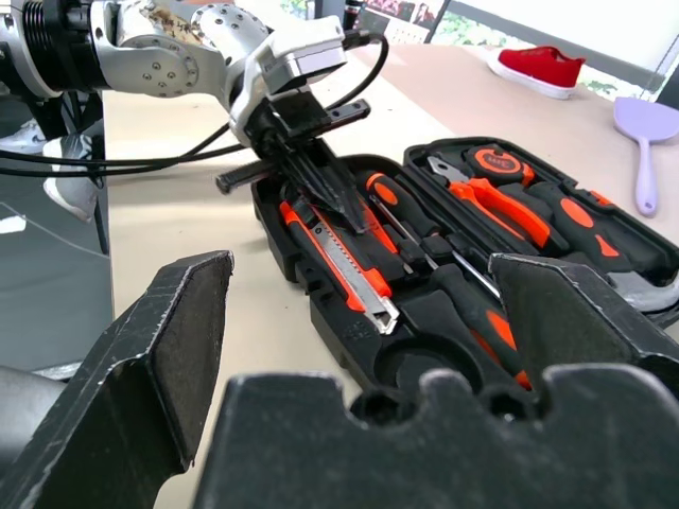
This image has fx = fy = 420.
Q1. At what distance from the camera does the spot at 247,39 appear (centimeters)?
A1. 28.5 cm

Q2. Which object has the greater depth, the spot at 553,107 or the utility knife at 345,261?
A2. the spot at 553,107

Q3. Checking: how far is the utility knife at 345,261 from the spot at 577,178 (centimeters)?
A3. 31.7 cm

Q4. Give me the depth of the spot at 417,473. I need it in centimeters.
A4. 3.9 cm

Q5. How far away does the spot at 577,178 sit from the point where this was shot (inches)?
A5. 17.6 in

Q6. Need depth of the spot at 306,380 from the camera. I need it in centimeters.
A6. 5.1 cm

